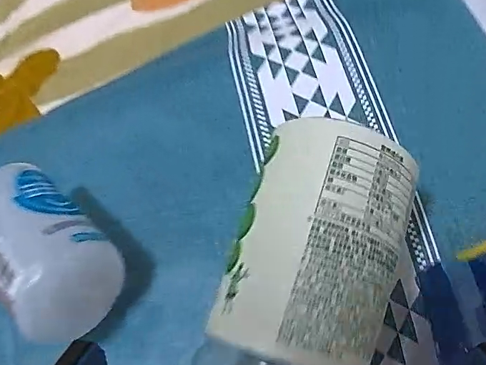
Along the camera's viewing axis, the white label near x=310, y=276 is 5.6 in out.
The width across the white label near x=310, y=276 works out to 2.3 in.
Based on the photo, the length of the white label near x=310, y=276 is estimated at 3.4 in.
